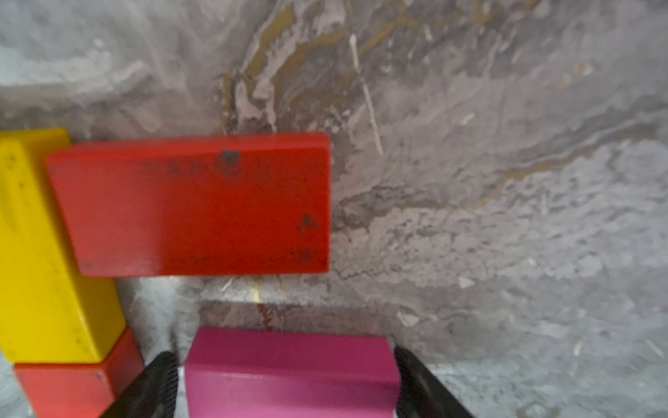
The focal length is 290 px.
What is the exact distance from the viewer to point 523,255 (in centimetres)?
9.2

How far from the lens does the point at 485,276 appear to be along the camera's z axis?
0.093m

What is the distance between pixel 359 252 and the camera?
86 mm

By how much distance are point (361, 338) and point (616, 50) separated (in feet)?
0.296

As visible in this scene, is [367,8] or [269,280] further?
[269,280]

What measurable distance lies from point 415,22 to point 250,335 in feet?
0.293

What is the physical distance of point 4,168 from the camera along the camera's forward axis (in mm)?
51

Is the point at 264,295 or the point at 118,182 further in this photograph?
the point at 264,295

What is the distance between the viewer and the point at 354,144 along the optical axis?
74mm

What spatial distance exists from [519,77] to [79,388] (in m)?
0.139

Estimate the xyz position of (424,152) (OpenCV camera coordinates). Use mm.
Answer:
(22, -13, 77)

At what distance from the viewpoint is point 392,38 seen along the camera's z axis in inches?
2.62

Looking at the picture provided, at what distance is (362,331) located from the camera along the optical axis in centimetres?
9.6

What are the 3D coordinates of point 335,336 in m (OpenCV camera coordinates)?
(0.000, 0.037, 0.093)

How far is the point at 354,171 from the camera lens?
0.077 metres

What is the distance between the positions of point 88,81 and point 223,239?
1.89 inches

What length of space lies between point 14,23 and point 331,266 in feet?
0.312

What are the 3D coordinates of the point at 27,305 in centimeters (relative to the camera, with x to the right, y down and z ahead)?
(-8.0, 2.4, 6.4)

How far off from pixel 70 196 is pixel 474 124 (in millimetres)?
95

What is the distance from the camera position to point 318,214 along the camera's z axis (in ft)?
0.209

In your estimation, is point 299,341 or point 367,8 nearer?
point 367,8
